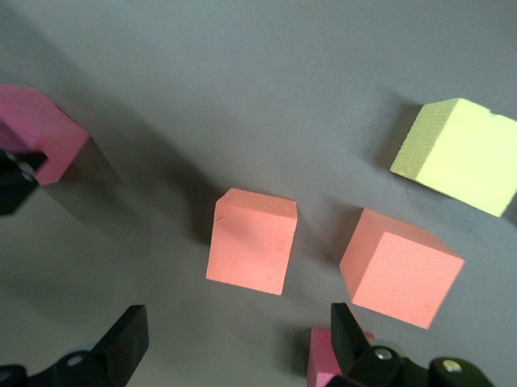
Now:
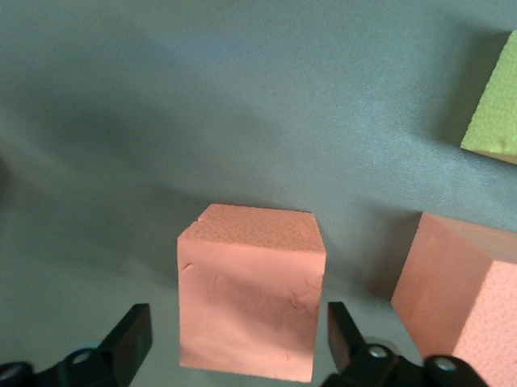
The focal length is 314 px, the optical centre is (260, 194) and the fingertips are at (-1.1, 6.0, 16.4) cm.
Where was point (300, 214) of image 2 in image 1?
[287, 201]
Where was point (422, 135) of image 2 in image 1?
[368, 160]
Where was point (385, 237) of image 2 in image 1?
[340, 222]
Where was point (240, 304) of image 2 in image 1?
[246, 244]
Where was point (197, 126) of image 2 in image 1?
[228, 138]
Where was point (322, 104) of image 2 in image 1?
[308, 133]
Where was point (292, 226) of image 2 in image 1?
[280, 205]
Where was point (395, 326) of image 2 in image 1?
[340, 281]
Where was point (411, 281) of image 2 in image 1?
[351, 250]
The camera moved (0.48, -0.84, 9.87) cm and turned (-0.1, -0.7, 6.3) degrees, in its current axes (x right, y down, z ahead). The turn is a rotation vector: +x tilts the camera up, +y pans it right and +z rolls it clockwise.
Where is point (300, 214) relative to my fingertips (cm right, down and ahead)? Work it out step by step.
In image 1: (287, 201)
Lens distortion: small
With the camera's turn undone = (287, 201) rotated by (0.1, 0.7, -6.3) degrees = (291, 197)
Disparity in y = 197 - 214 = -17 px
Pixels from centre = 197 - 194 = 3 px
Depth = (focal length * move down - pixels from centre * move ahead) / disparity = (314 * (-0.84) - 3 * 9.87) / (-17) = (-263.76 - 29.61) / (-17) = -293.37 / (-17) = 17.3 cm
Right of the camera = (x - centre x) * depth / focal length = (300 - 260) * 17.3 / 314 = 2.2 cm
Down from the camera = (y - centre y) * depth / focal length = (214 - 194) * 17.3 / 314 = 1.1 cm
From the fingertips = (right, down, depth) - fingertips = (2.2, 1.1, 17.3) - (-1.1, 6.0, 16.4) = (3.3, -4.9, 0.9) cm
Would closing now pinch that exact spot? no
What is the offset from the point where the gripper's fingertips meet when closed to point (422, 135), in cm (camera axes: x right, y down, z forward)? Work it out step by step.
In image 1: (368, 160)
Lens distortion: small
With the camera's turn undone = (368, 160) rotated by (0.1, 0.7, -6.3) degrees = (368, 147)
Disparity in x = 368 - 422 = -54 px
Pixels from centre = 368 - 260 = 108 px
Depth = (focal length * move right - pixels from centre * move ahead) / disparity = (314 * 0.48 - 108 * 9.87) / (-54) = (150.72 - 1065.96) / (-54) = -915.24 / (-54) = 16.9 cm
Right of the camera = (x - centre x) * depth / focal length = (422 - 260) * 16.9 / 314 = 8.7 cm
Down from the camera = (y - centre y) * depth / focal length = (135 - 194) * 16.9 / 314 = -3.2 cm
From the fingertips = (right, down, depth) - fingertips = (8.7, -3.2, 16.9) - (-1.1, 6.0, 16.4) = (9.8, -9.2, 0.5) cm
Would closing now pinch that exact spot? no
